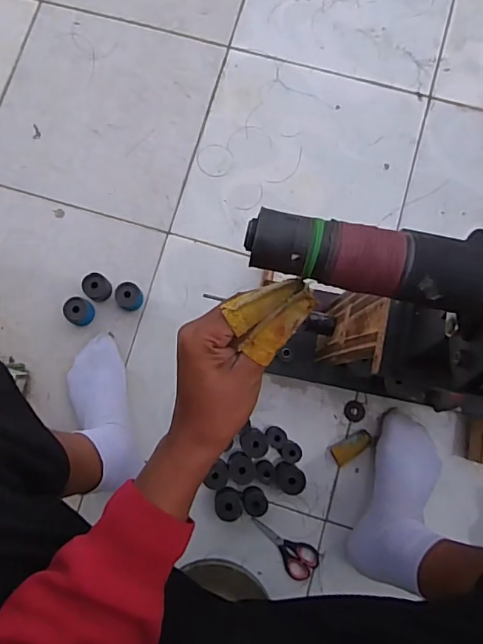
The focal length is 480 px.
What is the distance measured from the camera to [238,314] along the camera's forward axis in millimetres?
370

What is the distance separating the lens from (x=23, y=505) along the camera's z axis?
1.472 feet

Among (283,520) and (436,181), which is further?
(436,181)

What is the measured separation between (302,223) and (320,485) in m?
0.645

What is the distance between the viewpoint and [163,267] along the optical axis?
872mm

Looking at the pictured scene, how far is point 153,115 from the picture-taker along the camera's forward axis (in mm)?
898

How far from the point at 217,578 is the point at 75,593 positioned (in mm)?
545

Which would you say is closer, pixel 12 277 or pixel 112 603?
pixel 112 603

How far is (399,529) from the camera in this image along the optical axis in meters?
0.738

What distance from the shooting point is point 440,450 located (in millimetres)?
861

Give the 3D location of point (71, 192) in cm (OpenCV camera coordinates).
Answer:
(-32.5, -24.6, 86.6)

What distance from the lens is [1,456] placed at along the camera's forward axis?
432 millimetres

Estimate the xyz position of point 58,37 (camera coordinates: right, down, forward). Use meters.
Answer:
(-0.369, -0.572, 0.896)

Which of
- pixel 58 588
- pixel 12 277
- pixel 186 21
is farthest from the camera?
pixel 186 21

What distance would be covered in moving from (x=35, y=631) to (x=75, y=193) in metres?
0.717

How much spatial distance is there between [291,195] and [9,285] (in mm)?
548

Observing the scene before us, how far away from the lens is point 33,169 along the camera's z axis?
0.869 meters

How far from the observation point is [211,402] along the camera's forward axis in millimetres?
379

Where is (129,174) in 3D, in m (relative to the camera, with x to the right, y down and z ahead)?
(-0.217, -0.283, 0.882)

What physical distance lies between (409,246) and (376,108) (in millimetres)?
736

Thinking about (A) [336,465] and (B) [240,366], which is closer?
(B) [240,366]

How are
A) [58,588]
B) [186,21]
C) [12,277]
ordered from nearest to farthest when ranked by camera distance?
1. [58,588]
2. [12,277]
3. [186,21]

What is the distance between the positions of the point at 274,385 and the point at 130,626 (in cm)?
52.2
